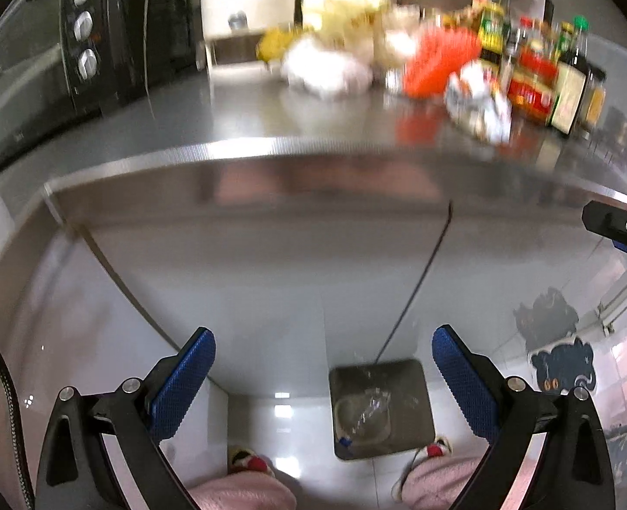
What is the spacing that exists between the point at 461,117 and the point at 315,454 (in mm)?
853

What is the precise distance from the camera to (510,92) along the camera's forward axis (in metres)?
0.278

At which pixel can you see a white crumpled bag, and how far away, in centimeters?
[325, 69], 21.4 centimeters

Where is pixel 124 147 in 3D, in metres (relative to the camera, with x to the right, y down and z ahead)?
(-0.151, -0.084, 0.161)

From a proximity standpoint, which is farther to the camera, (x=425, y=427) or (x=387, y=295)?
(x=425, y=427)

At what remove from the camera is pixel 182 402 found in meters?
0.076

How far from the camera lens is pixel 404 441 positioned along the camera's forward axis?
1.312 feet

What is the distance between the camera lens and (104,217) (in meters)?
0.162

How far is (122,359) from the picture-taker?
26.5cm

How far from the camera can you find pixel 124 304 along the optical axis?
0.286m

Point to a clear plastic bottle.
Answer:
(363,416)

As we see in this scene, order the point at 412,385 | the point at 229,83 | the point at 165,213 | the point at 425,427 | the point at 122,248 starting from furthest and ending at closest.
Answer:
the point at 412,385, the point at 425,427, the point at 229,83, the point at 122,248, the point at 165,213

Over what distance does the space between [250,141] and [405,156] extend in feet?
0.309

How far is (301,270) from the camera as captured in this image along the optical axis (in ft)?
0.869

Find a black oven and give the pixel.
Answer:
(42, 51)

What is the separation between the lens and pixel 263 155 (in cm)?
14.4

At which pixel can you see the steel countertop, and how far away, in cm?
[247, 117], 18.2 cm

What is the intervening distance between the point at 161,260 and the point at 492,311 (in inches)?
19.35

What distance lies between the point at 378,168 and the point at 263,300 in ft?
0.686

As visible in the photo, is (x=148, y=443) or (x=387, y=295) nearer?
(x=148, y=443)

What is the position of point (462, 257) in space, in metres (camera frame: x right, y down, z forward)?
(0.165, 0.002, 0.263)

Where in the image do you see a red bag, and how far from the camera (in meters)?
(437,61), 0.162 meters

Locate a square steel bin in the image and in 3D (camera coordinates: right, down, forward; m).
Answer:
(416,378), at (0.207, 0.250, 0.473)
